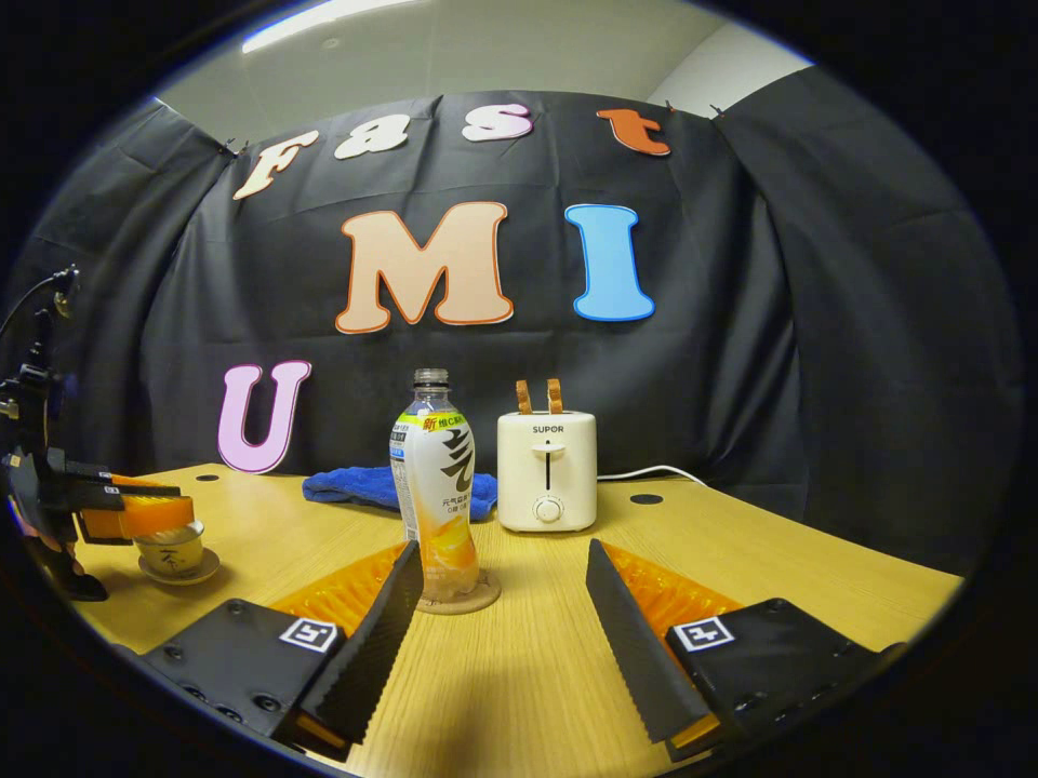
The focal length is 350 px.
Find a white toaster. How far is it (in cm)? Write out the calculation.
Location: (545, 441)
Edge pixels: (497, 471), (596, 471)
Apparent size = 596 - 497 = 99 px
Physical size ≈ 11.6 cm
Depth = focal length × physical size / apparent size = 350 × 11.6 / 99 = 41.0 cm
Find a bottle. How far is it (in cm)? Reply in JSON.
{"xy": [429, 439], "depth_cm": 22.0}
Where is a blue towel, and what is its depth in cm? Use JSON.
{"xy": [353, 484], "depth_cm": 45.5}
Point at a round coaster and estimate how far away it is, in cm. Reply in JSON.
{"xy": [482, 595], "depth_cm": 23.9}
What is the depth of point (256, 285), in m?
0.64
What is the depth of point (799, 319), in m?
0.55
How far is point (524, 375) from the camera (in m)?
0.63
